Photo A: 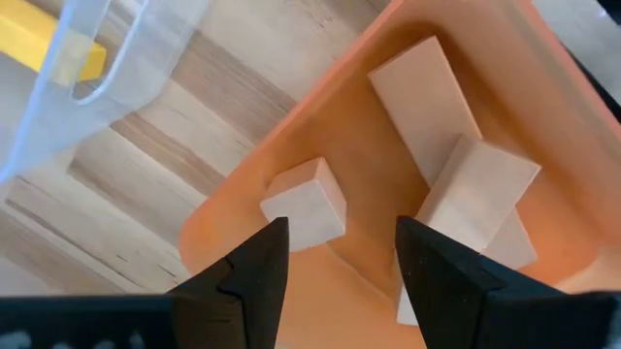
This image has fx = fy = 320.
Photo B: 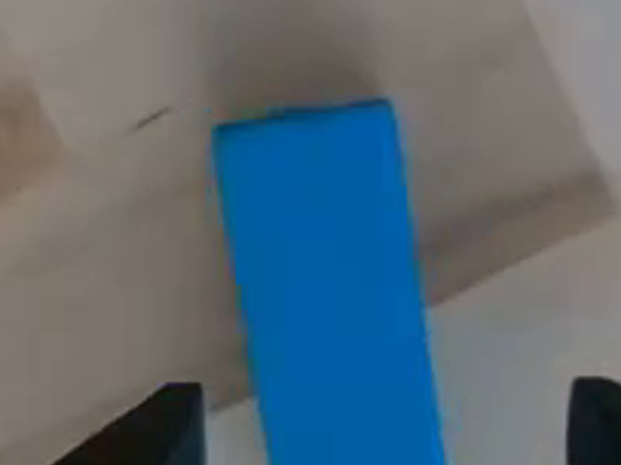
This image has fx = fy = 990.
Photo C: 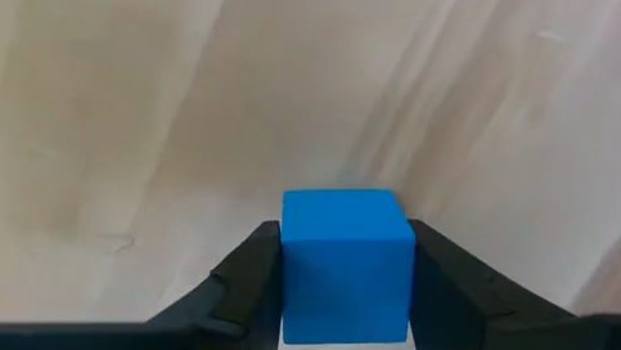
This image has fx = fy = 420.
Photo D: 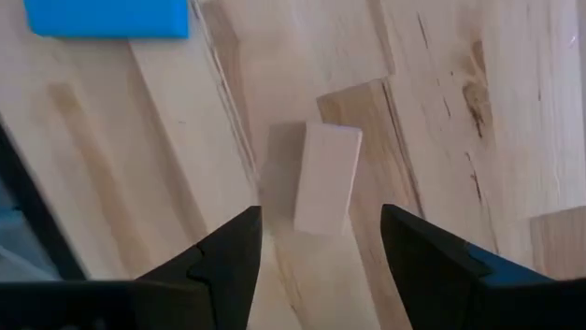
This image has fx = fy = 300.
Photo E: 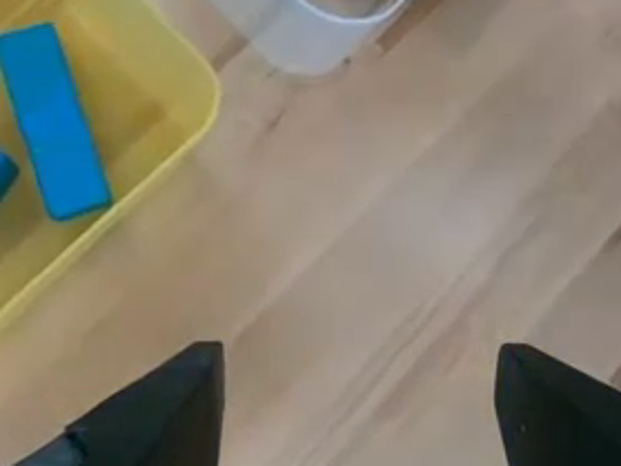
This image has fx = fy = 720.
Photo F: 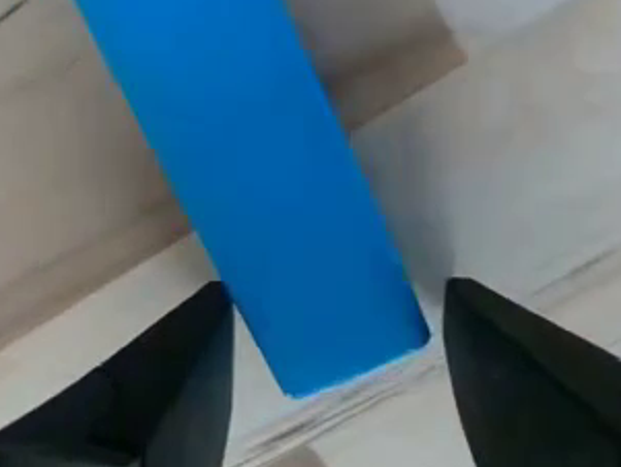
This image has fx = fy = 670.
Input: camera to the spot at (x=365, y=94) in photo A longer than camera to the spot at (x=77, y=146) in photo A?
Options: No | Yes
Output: No
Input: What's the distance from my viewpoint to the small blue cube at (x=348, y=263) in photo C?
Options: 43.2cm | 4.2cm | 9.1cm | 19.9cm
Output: 9.1cm
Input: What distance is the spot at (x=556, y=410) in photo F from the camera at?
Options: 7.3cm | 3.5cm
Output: 7.3cm
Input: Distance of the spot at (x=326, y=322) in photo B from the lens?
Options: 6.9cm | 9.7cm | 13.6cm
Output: 13.6cm
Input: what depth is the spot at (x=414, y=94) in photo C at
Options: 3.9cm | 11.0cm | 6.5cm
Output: 11.0cm
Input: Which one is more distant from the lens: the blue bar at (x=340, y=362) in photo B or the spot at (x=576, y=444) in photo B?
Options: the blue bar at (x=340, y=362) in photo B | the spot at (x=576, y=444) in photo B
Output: the blue bar at (x=340, y=362) in photo B
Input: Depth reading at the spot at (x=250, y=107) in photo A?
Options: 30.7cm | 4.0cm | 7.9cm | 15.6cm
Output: 15.6cm
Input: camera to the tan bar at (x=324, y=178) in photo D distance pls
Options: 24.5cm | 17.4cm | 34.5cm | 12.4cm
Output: 17.4cm
